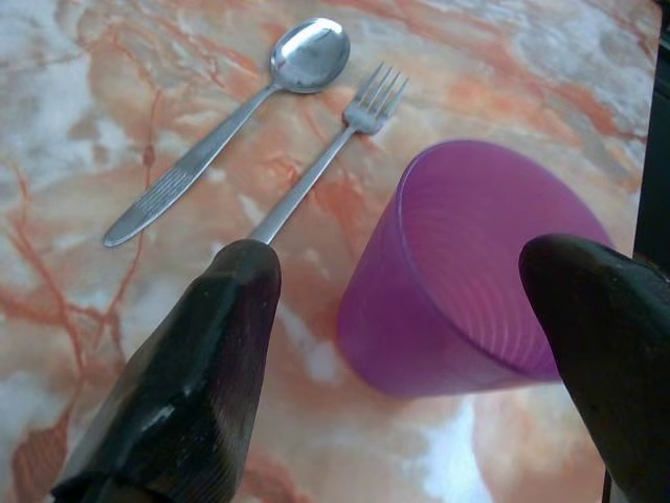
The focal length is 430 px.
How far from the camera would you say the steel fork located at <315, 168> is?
about 8.0 in

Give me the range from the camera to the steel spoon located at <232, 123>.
about 8.0 in

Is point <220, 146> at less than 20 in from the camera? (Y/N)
Y

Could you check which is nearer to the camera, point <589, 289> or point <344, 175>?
point <589, 289>

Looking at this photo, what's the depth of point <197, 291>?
about 2.8 in

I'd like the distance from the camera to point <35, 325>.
about 5.4 in

